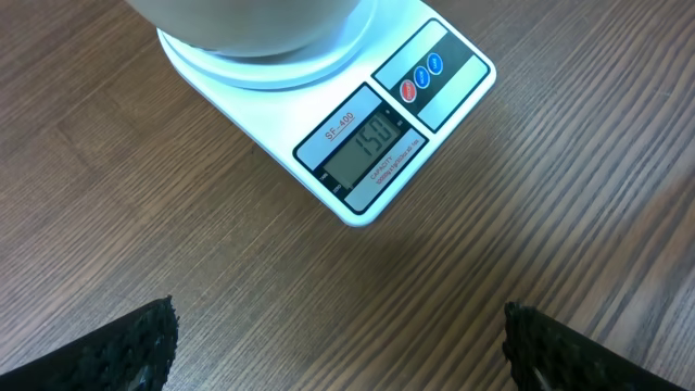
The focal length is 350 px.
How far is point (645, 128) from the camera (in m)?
0.253
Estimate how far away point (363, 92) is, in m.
0.221
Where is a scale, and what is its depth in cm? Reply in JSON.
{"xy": [351, 104], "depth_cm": 21.8}
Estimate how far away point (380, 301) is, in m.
0.207
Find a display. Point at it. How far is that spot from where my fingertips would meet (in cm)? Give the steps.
Where the fingertips would meet: pixel (345, 321), depth ~ 9.5 cm
Display: pixel (375, 136), depth ~ 21.6 cm
Forward = object depth - fingertip depth = 21.6 - 9.5 = 12.1 cm
Right of the fingertips ~ 1.7 cm
Down from the fingertips ~ -7.0 cm
Distance = sqrt(forward**2 + right**2 + down**2) = sqrt(12.1**2 + 1.7**2 + (-7.0)**2) = 14.1 cm
